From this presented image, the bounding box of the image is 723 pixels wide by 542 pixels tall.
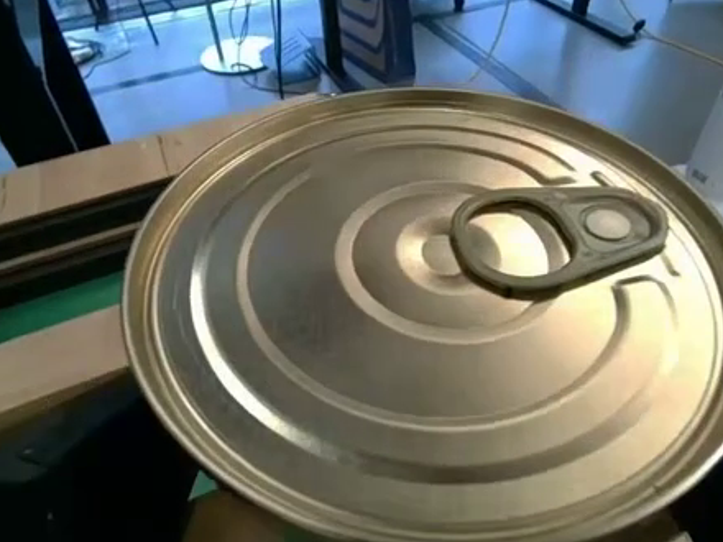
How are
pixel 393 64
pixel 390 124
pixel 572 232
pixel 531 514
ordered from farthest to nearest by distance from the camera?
1. pixel 393 64
2. pixel 390 124
3. pixel 572 232
4. pixel 531 514

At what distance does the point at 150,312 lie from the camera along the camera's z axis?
7.6 cm

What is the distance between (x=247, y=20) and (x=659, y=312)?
2925mm

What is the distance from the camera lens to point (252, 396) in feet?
0.23

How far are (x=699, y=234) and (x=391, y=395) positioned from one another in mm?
59

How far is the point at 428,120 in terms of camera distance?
10.6 cm

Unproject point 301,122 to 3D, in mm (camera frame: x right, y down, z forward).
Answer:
(-11, -28, 102)

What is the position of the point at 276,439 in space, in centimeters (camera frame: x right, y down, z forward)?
(-1.0, 2.1, 6.6)

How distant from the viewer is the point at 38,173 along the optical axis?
469mm

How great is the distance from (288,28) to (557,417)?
279.1 cm

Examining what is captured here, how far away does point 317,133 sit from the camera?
0.10 meters

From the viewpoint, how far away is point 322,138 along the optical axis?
0.10 metres

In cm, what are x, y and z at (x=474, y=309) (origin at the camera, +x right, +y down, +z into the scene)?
(1.6, 0.6, 7.7)

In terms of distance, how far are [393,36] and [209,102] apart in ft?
2.58

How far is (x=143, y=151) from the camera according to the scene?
0.48 m

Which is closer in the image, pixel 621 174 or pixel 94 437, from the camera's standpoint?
pixel 94 437

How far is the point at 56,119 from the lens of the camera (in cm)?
65.5

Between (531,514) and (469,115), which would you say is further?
(469,115)

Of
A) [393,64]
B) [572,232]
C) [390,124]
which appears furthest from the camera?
[393,64]

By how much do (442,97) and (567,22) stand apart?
2819 mm

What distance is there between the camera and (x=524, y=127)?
0.343ft

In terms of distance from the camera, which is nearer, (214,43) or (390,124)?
(390,124)
